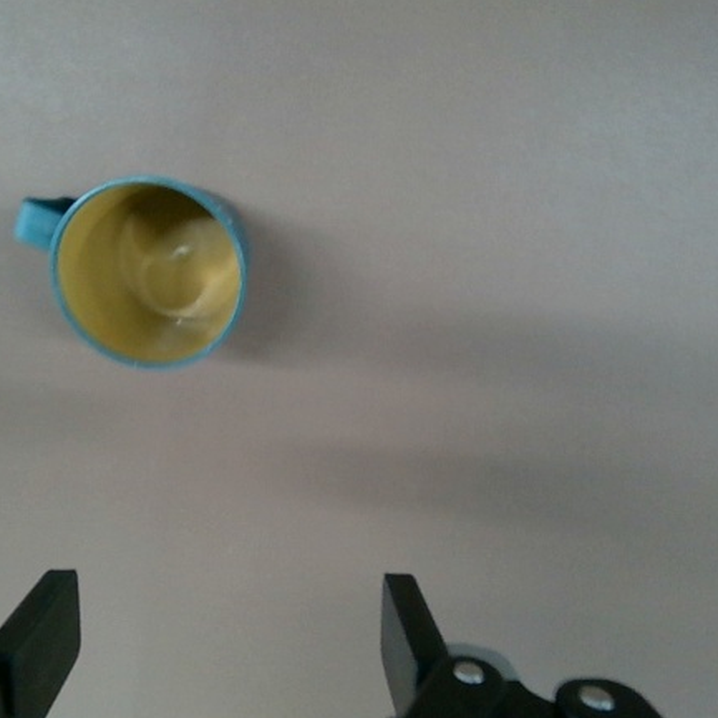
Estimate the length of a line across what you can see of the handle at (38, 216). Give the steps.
Real span ≈ 1.7 cm
Edge pixels: (21, 207), (56, 225)
Span in the image = sqrt((56 - 21)^2 + (225 - 207)^2) = 39 px
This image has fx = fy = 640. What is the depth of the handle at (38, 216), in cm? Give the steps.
Distance from the camera = focal length * real span / span in the image = 640 * 1.7 / 39 = 27.9 cm
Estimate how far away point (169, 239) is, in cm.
36.2
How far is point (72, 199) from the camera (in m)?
0.345
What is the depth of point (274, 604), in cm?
42.5
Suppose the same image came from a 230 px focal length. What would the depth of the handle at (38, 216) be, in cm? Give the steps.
Distance from the camera = focal length * real span / span in the image = 230 * 1.7 / 39 = 10.0 cm
